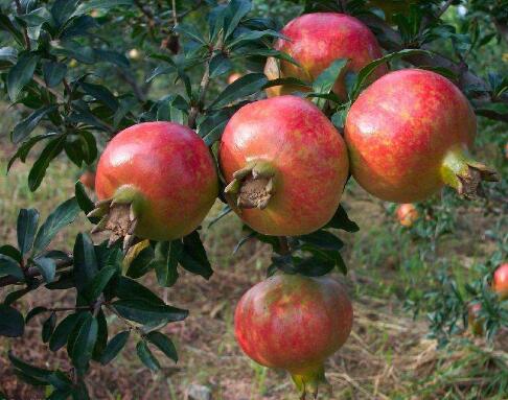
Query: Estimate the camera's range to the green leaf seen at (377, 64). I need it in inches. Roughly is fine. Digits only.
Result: 28
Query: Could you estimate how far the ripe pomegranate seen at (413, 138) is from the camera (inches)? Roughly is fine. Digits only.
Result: 26
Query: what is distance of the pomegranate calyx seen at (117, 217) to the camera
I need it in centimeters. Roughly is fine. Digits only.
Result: 65
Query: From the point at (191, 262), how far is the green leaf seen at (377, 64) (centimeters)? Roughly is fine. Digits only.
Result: 24
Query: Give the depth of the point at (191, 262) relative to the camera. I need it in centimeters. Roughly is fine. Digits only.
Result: 83
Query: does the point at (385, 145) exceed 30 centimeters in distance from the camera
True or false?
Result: True
